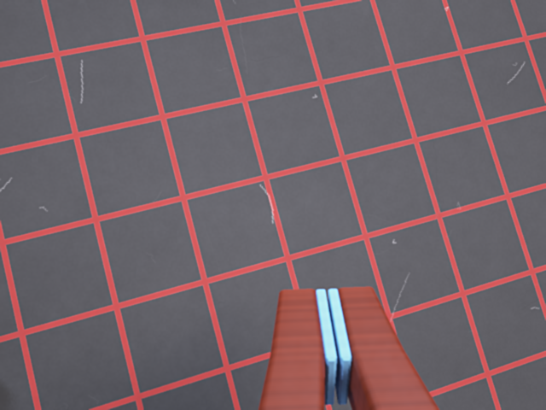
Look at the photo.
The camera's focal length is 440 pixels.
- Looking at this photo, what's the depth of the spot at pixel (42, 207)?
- about 0.121 metres
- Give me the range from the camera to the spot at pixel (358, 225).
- about 0.133 metres
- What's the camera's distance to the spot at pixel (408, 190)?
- about 0.136 metres
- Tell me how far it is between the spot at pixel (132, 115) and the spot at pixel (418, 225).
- about 0.093 metres
